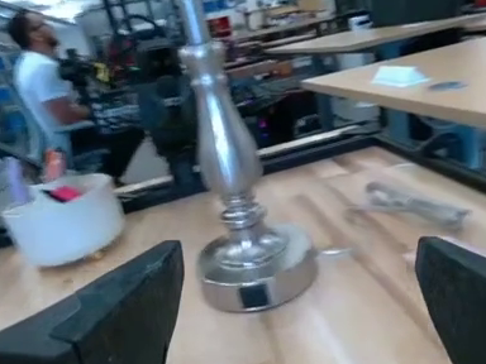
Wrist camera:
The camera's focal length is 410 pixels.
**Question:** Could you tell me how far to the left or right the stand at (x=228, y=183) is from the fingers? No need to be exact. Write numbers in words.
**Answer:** left forty-five millimetres

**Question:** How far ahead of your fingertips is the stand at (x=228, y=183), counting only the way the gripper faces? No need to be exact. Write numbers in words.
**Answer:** two hundred sixty-three millimetres

